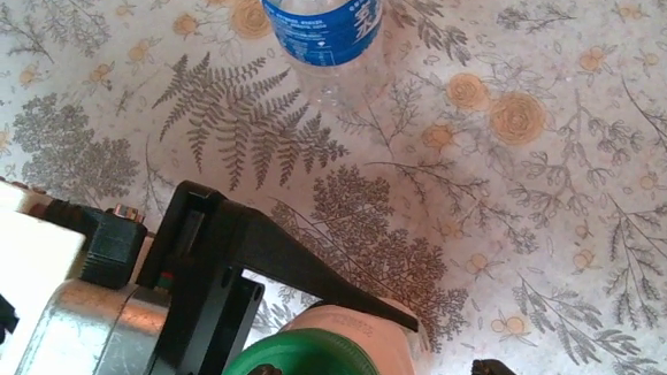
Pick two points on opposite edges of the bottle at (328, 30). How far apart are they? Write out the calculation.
Physical size ≈ 5.6 cm
Endpoints: (276, 35), (379, 26)
Size in pixels = √((379 - 276)² + (35 - 26)²) = 103 px
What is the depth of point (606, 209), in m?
0.30
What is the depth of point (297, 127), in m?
0.33
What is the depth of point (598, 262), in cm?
29.1
